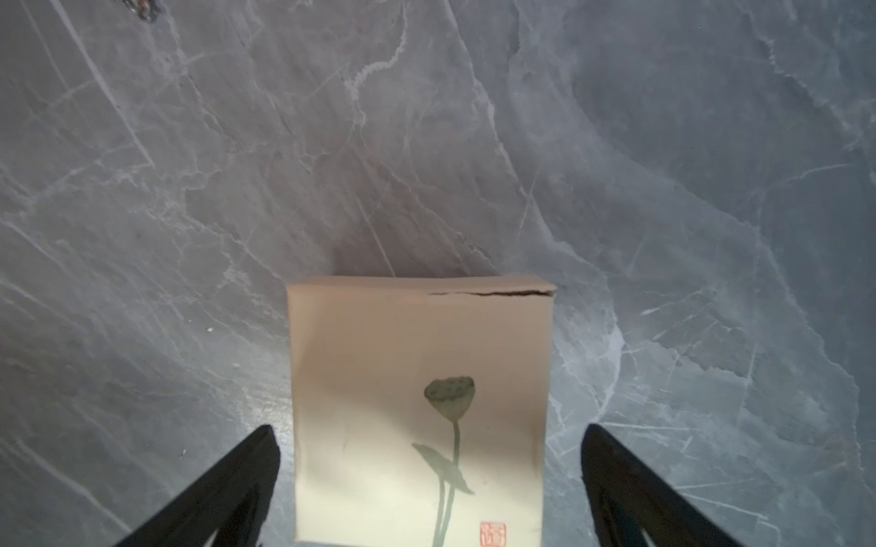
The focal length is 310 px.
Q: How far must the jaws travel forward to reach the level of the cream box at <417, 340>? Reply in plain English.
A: The remaining forward travel before the fingers are even with the cream box at <417, 340> is 0.02 m.
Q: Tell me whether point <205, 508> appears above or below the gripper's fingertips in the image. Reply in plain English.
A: Point <205, 508> appears below the gripper's fingertips in the image.
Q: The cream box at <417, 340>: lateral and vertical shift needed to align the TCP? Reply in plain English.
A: Lining up the fingers on the cream box at <417, 340> means moving them 0.00 m left and 0.02 m up.
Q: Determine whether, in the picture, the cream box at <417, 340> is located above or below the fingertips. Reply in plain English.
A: In the picture, the cream box at <417, 340> is above the fingertips.
